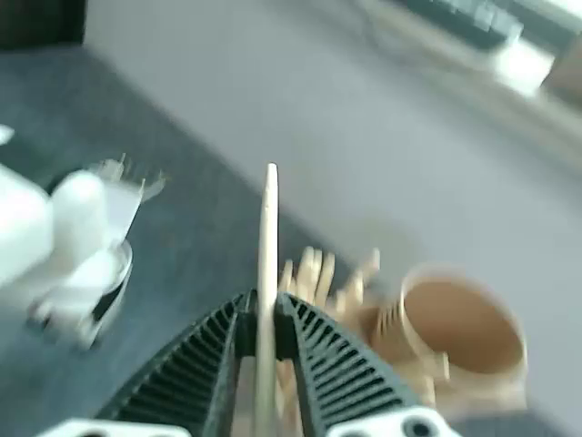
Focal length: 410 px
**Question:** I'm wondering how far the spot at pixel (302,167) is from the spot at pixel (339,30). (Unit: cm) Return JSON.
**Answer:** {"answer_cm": 15.8}

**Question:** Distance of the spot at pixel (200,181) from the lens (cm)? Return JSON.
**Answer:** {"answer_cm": 53.5}

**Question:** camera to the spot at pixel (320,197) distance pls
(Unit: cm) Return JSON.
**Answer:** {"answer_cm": 49.7}

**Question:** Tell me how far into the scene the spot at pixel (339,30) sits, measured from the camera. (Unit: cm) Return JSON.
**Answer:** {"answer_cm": 41.2}

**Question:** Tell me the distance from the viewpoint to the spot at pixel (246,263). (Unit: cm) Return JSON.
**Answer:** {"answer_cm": 46.0}

